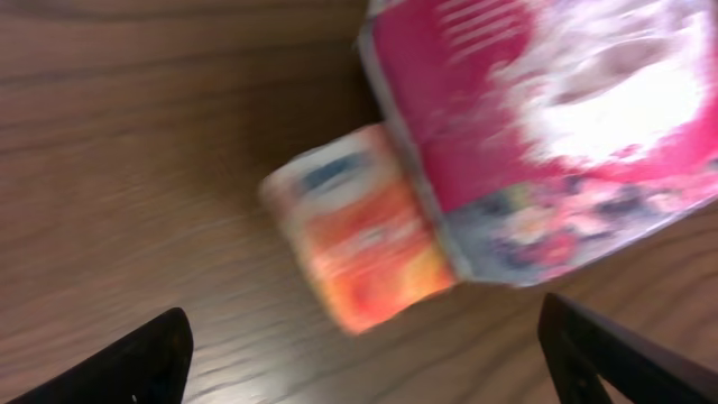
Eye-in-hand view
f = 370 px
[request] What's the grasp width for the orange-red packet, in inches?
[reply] 1.9
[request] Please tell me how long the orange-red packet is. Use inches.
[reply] 2.8
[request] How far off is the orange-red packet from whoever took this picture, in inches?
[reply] 5.4
